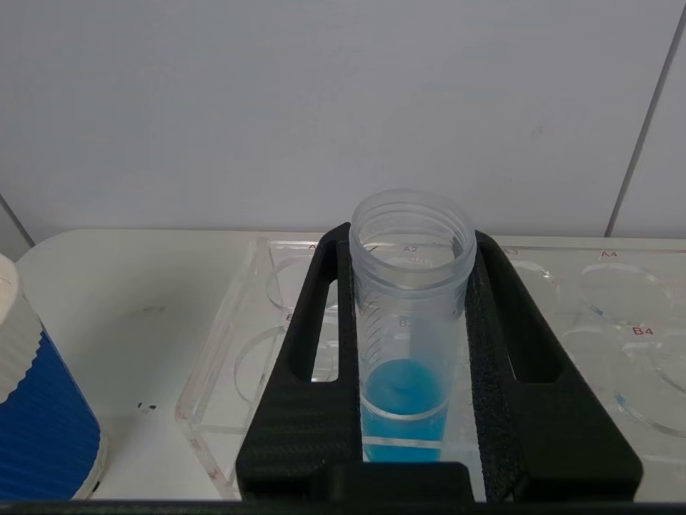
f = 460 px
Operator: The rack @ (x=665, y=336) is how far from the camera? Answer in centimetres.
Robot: 22.7 centimetres
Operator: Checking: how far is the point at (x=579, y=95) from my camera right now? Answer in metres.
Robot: 0.233 metres
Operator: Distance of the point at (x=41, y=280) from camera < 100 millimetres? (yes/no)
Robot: no
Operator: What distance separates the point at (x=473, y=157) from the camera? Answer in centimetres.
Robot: 26.5 centimetres
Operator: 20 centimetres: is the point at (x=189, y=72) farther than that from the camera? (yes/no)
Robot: yes
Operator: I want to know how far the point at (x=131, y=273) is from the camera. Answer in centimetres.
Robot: 31.4 centimetres
